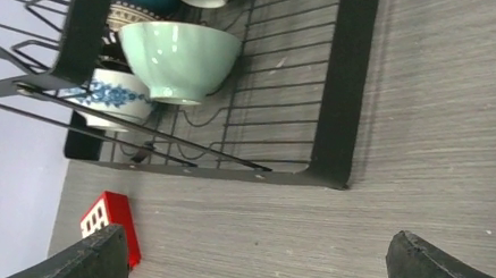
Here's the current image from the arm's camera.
The left/right gap between the gripper fingers and the dish rack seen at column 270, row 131 measures 0.8 centimeters right.
For the fingertips to be even with the blue-and-white bowl seen at column 117, row 97, the arm must advance 32.7 centimeters.
Measured left/right from the fingertips, the blue-and-white bowl seen at column 117, row 97 sits 15.6 centimeters left.
The camera sees the dish rack at a depth of 46.7 centimeters.
